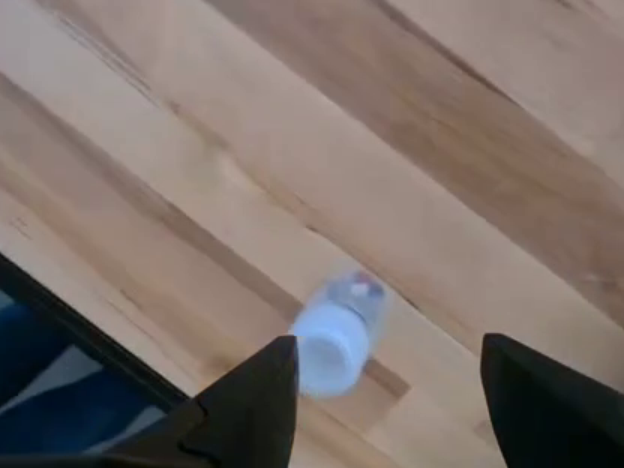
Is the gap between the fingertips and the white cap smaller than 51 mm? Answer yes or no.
No.
